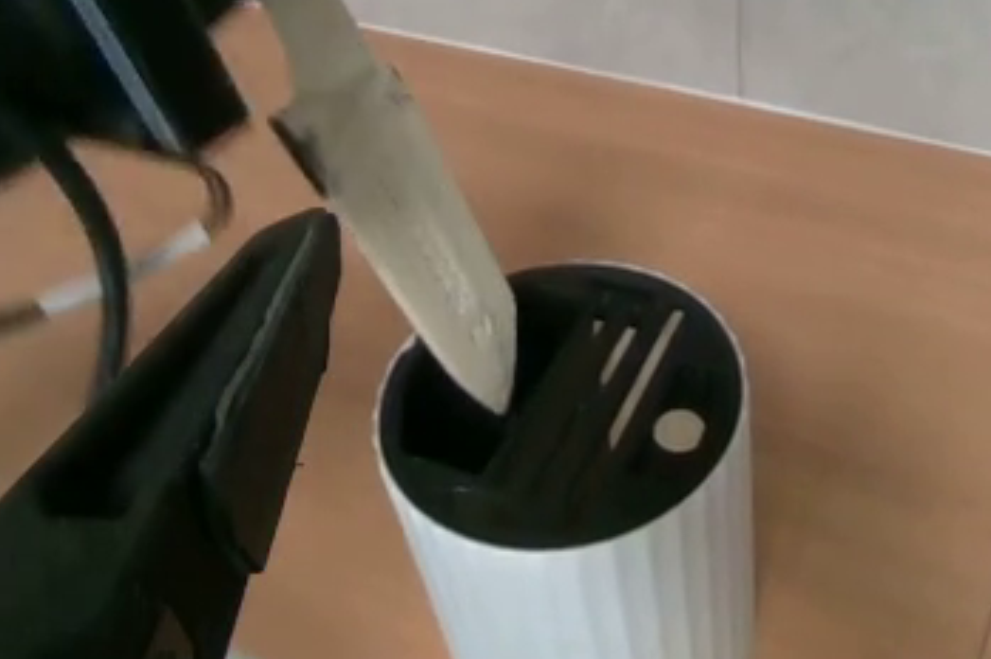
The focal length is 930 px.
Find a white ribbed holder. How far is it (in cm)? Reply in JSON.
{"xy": [594, 632], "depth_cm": 34.8}
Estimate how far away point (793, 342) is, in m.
0.62
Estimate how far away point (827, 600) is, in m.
0.48
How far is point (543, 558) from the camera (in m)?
0.32
